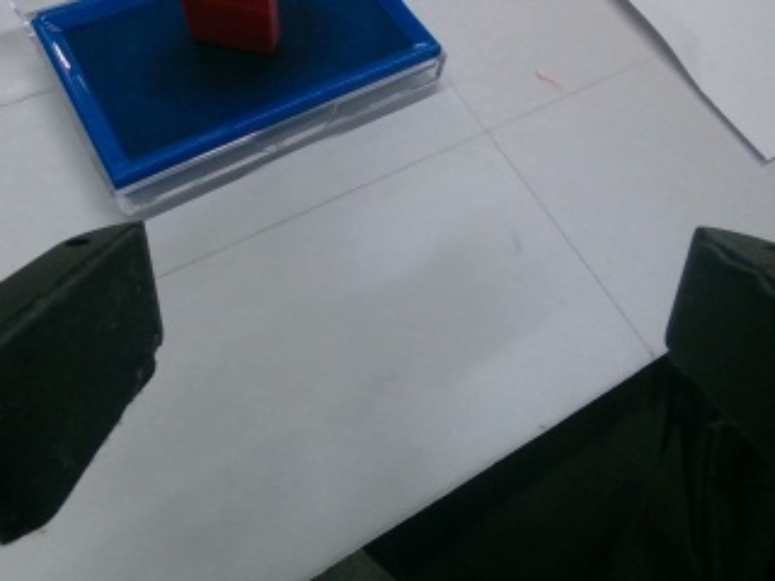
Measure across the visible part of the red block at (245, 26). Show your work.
True size: about 3.3 cm
Opposite edges: (190, 26), (277, 26)
Size in pixels = 277 - 190 = 87 px
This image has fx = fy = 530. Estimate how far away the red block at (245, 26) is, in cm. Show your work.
Distance = focal length * true size / size in pixels = 530 * 3.3 / 87 = 20.1 cm
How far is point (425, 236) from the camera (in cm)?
19.2
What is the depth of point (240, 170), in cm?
19.6
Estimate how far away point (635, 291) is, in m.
0.192
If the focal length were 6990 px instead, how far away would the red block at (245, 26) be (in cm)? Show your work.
Distance = focal length * true size / size in pixels = 6990 * 3.3 / 87 = 265.1 cm
